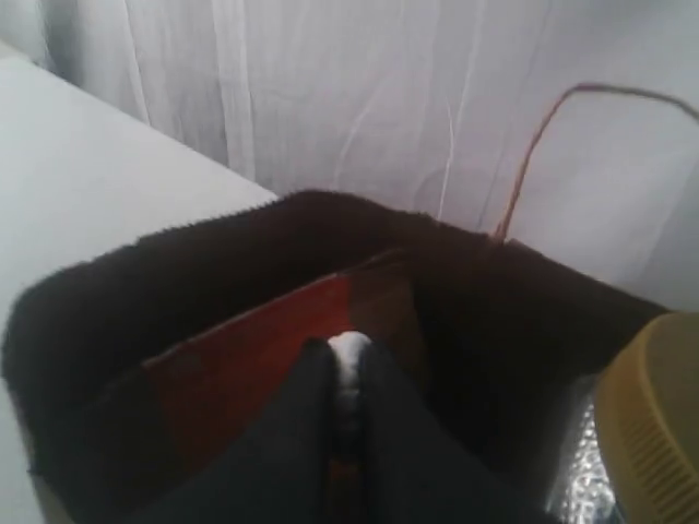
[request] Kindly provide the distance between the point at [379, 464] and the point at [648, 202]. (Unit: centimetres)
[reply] roughly 43.9cm
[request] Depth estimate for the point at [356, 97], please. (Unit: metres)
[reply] roughly 0.574m
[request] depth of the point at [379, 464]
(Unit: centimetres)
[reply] roughly 7.3cm
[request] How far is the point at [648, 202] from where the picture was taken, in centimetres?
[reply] roughly 43.7cm
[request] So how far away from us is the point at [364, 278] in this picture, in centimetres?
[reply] roughly 17.4cm
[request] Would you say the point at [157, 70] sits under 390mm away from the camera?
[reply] no
